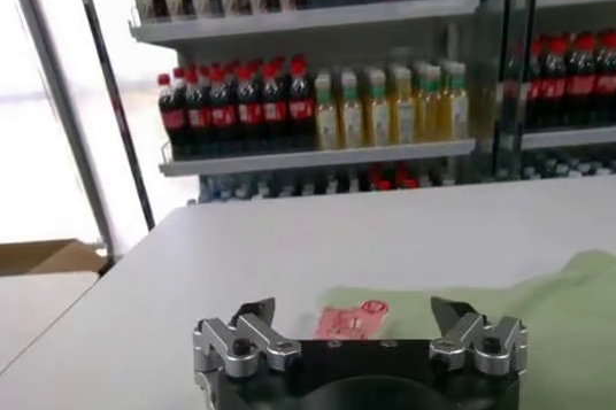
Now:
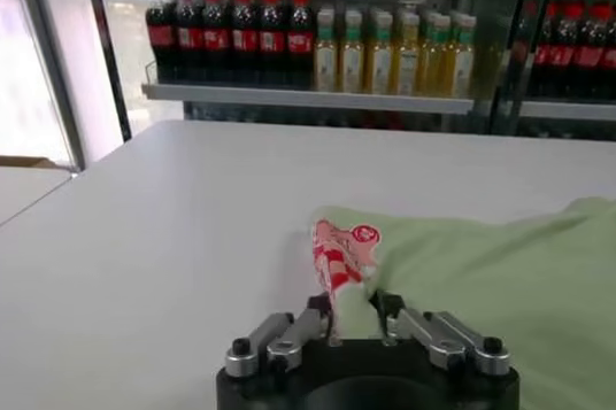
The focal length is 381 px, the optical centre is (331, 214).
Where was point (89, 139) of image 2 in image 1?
[113, 216]
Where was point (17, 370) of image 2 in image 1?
out of view
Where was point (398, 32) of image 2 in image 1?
[392, 86]
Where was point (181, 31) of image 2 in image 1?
[191, 113]
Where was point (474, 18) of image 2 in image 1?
[462, 66]
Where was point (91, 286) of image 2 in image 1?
[120, 392]
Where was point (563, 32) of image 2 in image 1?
[552, 66]
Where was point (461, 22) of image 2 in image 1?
[451, 70]
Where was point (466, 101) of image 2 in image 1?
[467, 142]
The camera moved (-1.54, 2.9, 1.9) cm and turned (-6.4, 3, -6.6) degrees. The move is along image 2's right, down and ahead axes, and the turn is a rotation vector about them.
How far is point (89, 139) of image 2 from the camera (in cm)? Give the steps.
Match in image 1: (113, 216)
Lens distortion: small
With the camera's turn undone = (113, 216) rotated by (6.4, -3, 6.6) degrees = (87, 145)
Shift in y = 145 - 139 = 6 px, too small to triangulate
Estimated depth ~ 178.1 cm
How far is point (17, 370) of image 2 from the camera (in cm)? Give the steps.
Match in image 1: out of view, so can't triangulate
Estimated depth ~ 19.0 cm
